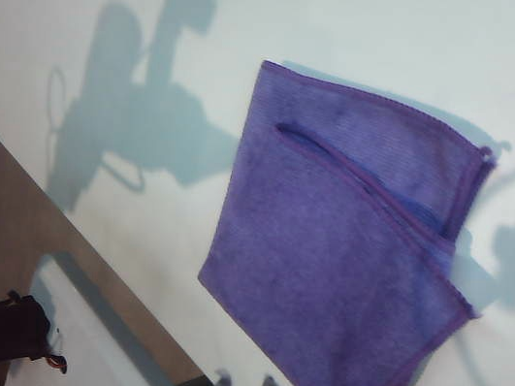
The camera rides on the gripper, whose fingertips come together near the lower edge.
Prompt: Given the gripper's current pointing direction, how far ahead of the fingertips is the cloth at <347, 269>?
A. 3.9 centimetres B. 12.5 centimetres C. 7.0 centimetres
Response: B

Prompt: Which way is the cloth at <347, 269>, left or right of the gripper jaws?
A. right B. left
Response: A

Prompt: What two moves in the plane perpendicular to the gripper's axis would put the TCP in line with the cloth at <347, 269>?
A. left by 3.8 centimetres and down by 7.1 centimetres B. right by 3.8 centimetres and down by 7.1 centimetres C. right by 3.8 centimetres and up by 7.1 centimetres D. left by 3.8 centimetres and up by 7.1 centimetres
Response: B

